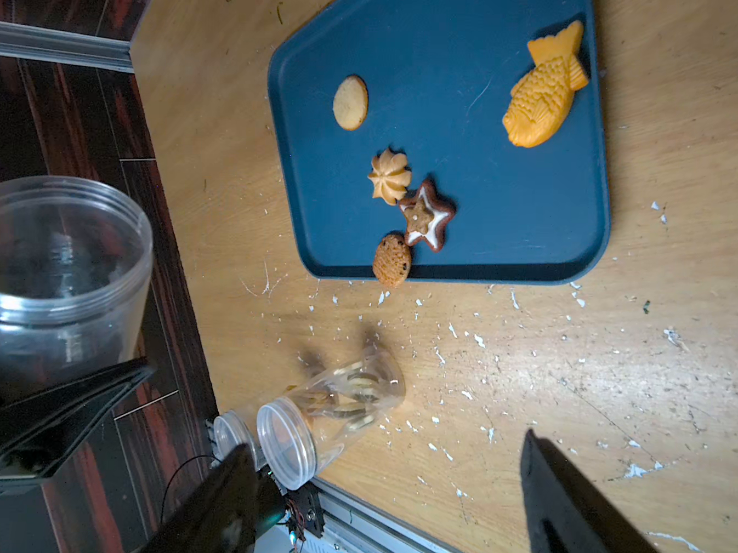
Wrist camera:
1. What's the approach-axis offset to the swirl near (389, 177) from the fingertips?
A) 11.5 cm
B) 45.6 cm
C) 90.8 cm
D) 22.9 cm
D) 22.9 cm
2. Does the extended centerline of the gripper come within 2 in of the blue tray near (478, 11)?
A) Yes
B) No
B) No
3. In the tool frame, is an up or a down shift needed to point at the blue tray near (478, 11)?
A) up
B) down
A) up
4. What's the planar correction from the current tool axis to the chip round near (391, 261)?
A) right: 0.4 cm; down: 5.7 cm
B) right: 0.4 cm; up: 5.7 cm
A) right: 0.4 cm; down: 5.7 cm
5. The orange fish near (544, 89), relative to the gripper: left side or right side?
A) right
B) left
A) right
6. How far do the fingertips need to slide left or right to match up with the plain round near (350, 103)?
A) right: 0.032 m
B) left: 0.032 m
B) left: 0.032 m
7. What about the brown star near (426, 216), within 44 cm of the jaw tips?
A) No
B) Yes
B) Yes
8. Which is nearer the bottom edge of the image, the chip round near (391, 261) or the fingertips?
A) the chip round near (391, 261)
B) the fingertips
B) the fingertips
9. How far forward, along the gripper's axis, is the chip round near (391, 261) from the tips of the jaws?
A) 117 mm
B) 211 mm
B) 211 mm
